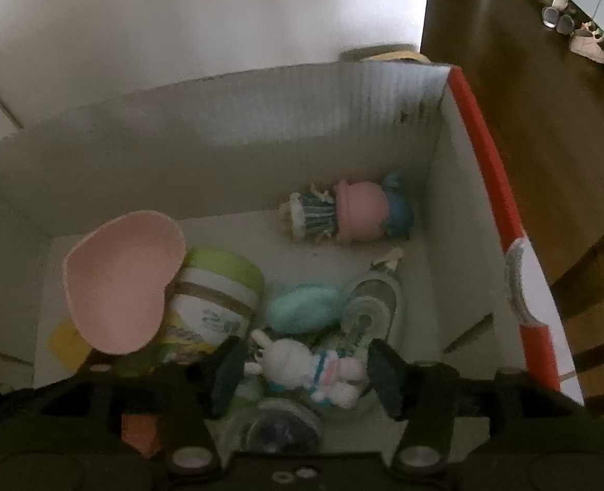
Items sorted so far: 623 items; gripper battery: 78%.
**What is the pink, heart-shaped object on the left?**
It looks like a pink heart-shaped bowl or dish.

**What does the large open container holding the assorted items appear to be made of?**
It appears to be made of cardboard.

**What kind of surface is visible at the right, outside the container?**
A dark wooden floor

**What's the range from the camera to the pink doll near x=352, y=209 (centimetres)? Number only.**
21.3

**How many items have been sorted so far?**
623 items

